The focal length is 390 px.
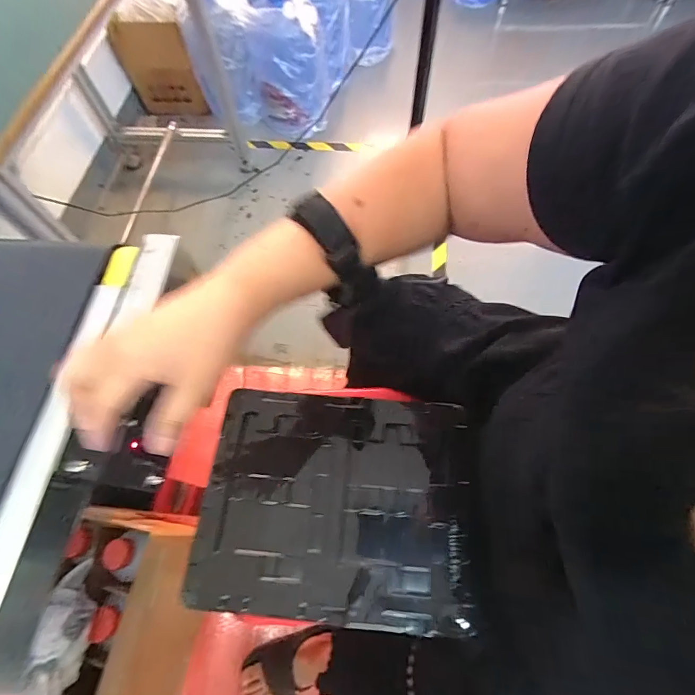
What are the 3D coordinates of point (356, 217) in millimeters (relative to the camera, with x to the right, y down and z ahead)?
(6, -91, 271)

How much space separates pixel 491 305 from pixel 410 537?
33.2cm

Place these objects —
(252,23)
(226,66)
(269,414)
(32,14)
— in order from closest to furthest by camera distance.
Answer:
(269,414) → (32,14) → (252,23) → (226,66)

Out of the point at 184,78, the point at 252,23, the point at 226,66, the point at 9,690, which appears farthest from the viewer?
the point at 184,78

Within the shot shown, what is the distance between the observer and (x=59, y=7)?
106.7cm

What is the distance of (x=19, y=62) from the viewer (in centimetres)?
114.5

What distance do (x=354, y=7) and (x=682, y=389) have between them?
1.894m

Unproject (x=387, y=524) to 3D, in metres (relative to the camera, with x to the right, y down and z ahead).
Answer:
(0.042, 0.184, 0.402)

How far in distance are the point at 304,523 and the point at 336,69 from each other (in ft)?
6.115

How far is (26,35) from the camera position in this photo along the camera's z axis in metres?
1.103

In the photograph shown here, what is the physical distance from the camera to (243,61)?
140.5 cm

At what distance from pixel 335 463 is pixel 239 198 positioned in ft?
4.393

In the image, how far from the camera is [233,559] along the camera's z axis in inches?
15.01

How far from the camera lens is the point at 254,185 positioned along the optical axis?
1.522 meters

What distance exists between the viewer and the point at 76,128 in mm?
1375

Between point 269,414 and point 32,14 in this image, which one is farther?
point 32,14

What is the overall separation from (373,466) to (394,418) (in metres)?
0.058

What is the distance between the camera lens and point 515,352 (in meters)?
0.470

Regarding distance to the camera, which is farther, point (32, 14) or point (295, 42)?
point (295, 42)

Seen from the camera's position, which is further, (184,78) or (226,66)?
(184,78)

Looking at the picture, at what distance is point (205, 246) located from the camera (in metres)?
1.407

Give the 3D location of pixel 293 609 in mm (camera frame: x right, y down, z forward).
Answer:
(-50, 242, 358)

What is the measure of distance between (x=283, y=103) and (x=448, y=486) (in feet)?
5.292
